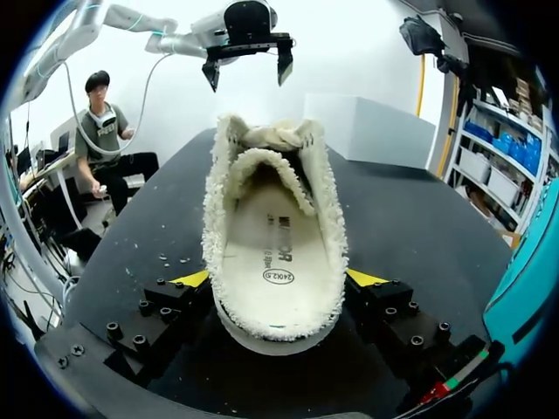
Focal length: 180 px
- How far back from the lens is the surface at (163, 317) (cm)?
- 5.2 centimetres, roughly.
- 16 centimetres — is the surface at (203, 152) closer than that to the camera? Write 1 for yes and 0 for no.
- 0
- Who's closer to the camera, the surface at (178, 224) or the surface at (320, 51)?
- The surface at (178, 224) is nearer.
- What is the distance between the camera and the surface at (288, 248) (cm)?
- Around 12.2 centimetres.
